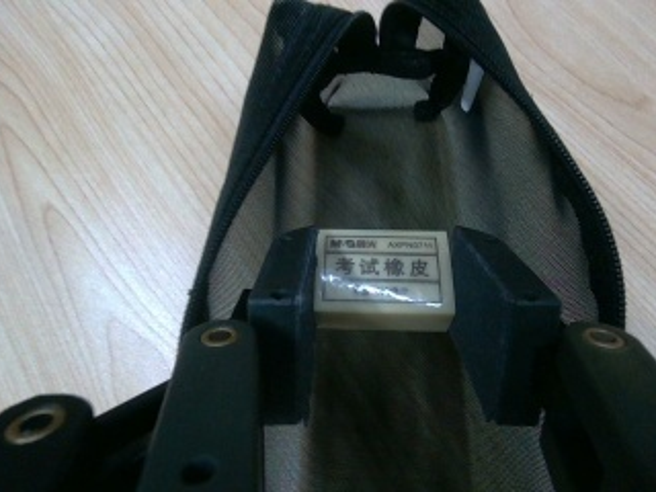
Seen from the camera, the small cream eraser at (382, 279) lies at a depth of 9.2 centimetres.
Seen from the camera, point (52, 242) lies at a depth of 18.4 centimetres.
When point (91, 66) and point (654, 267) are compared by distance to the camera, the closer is point (654, 267).
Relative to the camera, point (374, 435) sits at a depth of 15.2 centimetres.
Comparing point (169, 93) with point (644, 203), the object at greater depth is point (169, 93).
